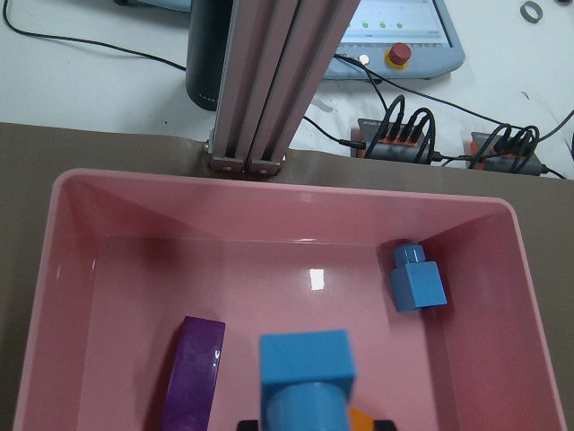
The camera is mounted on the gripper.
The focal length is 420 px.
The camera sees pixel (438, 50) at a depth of 61.9 centimetres.
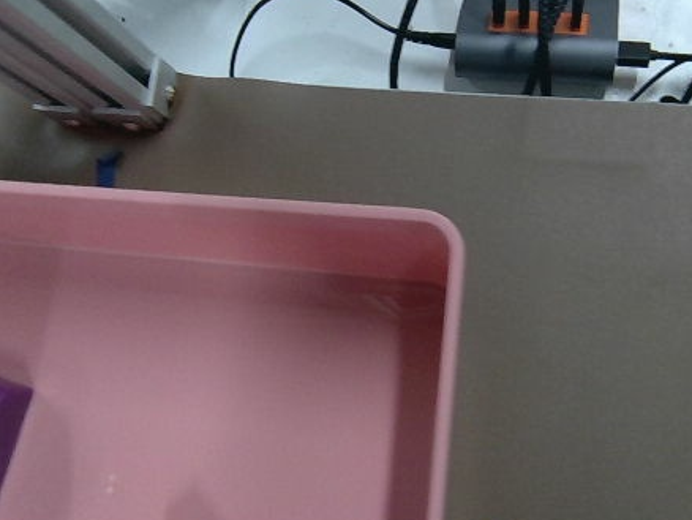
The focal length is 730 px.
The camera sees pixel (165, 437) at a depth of 35.3 centimetres.
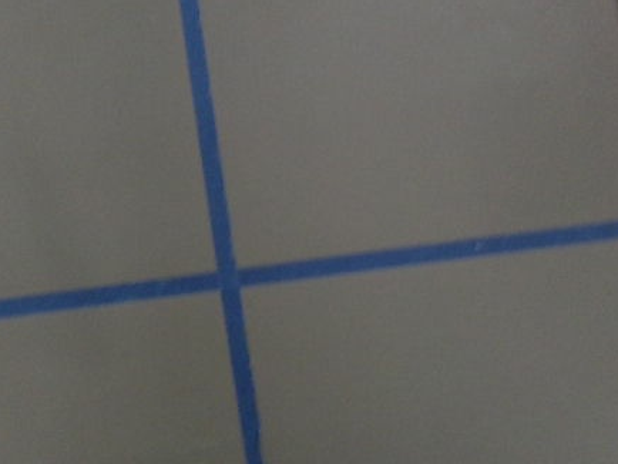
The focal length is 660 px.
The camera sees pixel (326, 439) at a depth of 32.2 centimetres.
